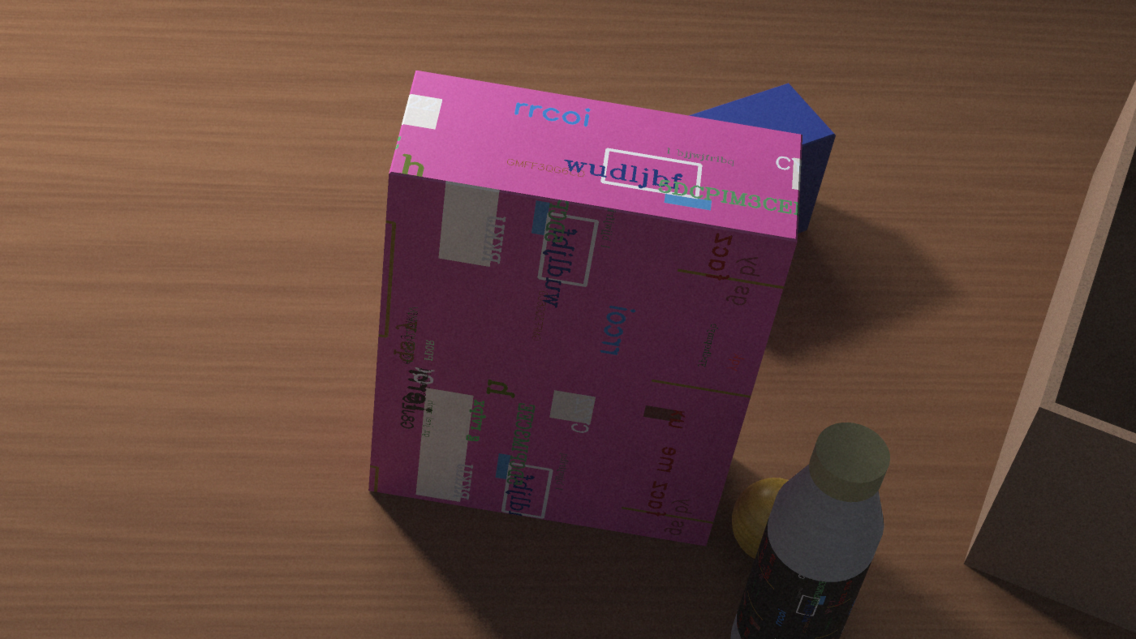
the bottle seen at (818,541) depth (from camera): 77 centimetres.
the box seen at (574,304) camera depth: 78 centimetres.
the surface at (826,587)–the surface at (1112,172) distance: 28 centimetres.
the surface at (960,446) camera range: 95 centimetres.
camera-to-surface at (405,315) distance: 80 centimetres.
closest between the surface at (1112,172) and the surface at (826,587): The surface at (826,587).
